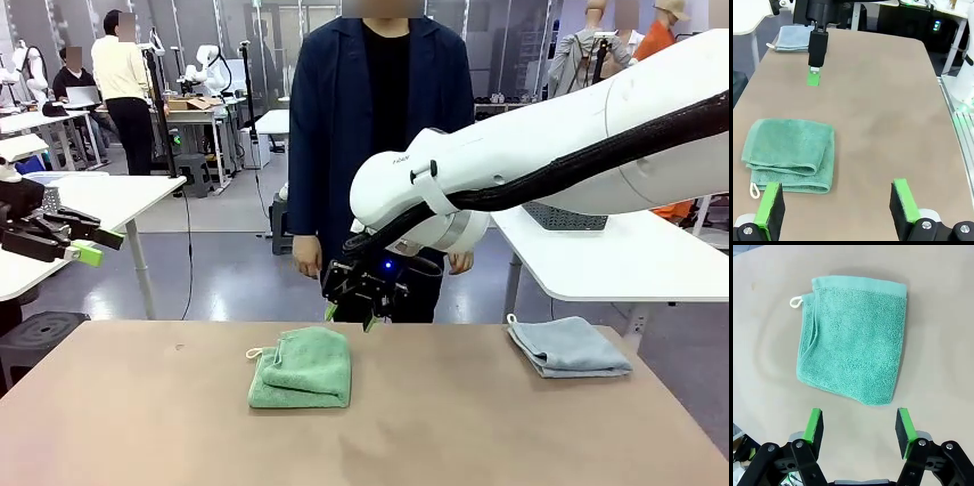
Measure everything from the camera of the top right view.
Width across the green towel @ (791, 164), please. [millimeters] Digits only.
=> 196
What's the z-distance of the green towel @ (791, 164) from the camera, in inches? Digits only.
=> 19.7
